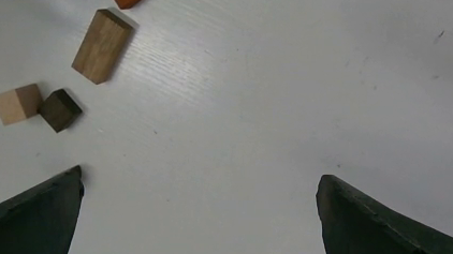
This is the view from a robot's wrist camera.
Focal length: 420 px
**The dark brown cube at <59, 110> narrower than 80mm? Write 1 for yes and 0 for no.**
1

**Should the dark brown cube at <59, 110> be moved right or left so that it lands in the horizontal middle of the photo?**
right

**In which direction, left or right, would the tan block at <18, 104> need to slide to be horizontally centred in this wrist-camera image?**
right

